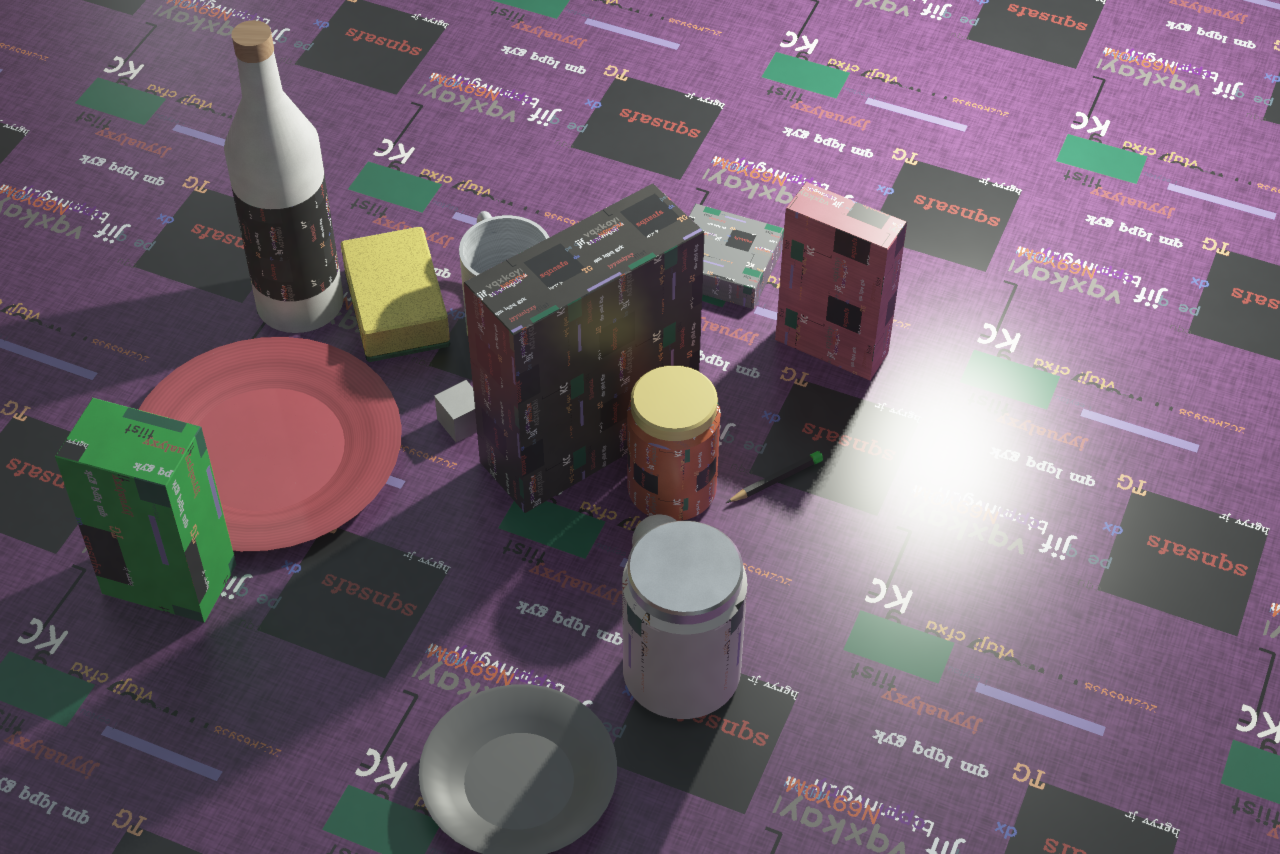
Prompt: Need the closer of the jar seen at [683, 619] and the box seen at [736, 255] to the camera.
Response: the jar

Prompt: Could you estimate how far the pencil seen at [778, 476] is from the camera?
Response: 1.70 metres

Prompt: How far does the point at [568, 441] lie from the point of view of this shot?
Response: 1.66 metres

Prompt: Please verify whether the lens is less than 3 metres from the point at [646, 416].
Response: yes

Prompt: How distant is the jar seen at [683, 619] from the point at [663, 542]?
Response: 0.06 metres

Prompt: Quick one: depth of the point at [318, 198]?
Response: 1.72 metres

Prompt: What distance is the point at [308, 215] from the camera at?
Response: 1.72 metres

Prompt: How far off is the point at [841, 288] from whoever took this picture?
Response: 1.72 metres

